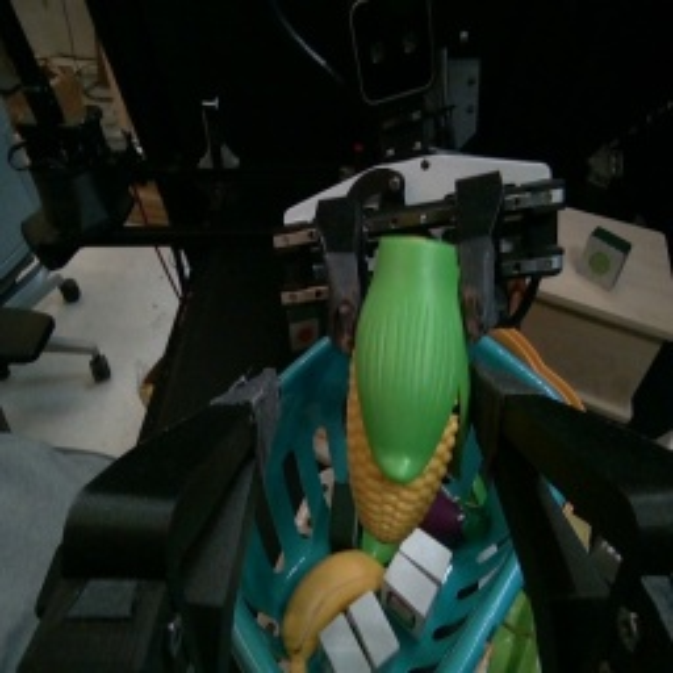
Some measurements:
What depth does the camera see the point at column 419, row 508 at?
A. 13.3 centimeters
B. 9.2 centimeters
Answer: A
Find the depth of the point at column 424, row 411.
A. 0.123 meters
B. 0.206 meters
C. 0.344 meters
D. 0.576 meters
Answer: A
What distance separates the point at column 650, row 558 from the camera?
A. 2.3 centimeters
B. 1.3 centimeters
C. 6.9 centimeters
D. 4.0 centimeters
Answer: C
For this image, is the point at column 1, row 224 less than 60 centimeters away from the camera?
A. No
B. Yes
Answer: A
